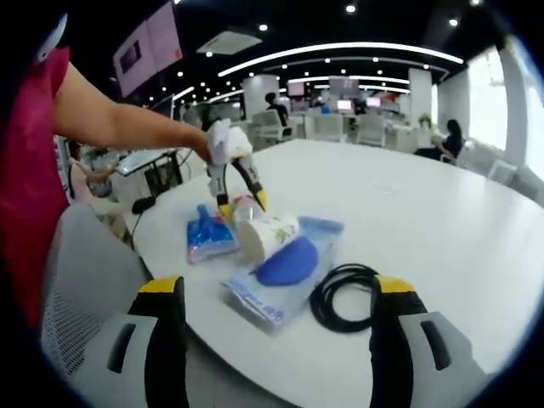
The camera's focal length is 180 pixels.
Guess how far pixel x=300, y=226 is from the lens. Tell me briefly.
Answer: 344 mm from the camera.
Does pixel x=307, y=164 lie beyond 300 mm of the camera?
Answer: Yes
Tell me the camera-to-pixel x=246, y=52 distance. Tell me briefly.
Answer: Roughly 3429 mm from the viewpoint.
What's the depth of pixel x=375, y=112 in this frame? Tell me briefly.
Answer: The depth is 4609 mm.
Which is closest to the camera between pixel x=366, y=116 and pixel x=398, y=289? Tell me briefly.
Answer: Pixel x=398, y=289, it seems.
